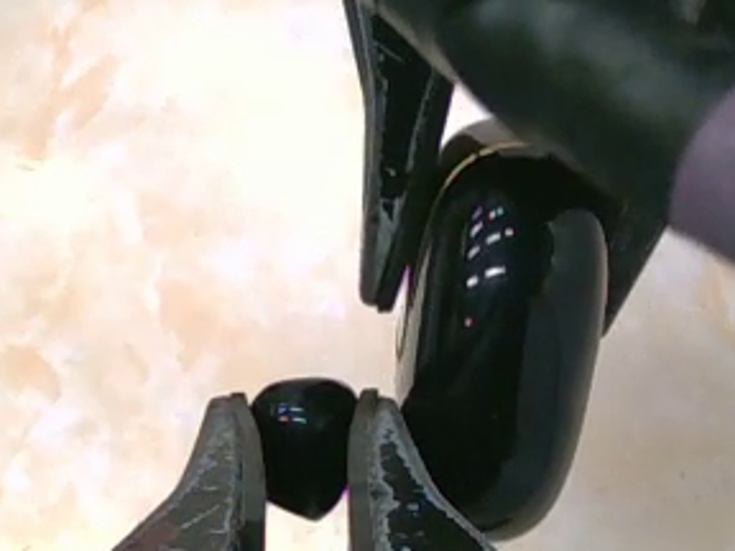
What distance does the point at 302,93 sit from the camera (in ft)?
1.212

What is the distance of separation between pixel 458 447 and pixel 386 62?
1.86 inches

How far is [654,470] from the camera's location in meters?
0.318

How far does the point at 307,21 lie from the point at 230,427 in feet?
0.895

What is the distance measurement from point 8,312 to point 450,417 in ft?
0.835

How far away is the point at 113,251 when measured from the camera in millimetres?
358

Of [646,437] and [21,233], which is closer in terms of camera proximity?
[646,437]

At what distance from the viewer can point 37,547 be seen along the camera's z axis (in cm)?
33.0

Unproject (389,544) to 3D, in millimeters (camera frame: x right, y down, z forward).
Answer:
(2, 23, 93)

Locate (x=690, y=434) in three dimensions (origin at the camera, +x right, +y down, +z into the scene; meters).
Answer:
(0.093, 0.046, 0.320)

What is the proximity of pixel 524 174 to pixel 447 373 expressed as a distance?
26mm

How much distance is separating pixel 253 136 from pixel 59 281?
7.9 centimetres

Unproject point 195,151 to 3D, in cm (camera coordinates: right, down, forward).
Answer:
(-5.7, -4.1, 36.7)

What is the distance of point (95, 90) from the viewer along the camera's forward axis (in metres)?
0.379

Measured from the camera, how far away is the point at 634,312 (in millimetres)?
333

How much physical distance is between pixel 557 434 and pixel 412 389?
0.74 inches

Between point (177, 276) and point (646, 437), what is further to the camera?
point (177, 276)

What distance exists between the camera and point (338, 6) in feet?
1.241

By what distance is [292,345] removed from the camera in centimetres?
34.2

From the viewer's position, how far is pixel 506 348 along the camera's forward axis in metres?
0.131
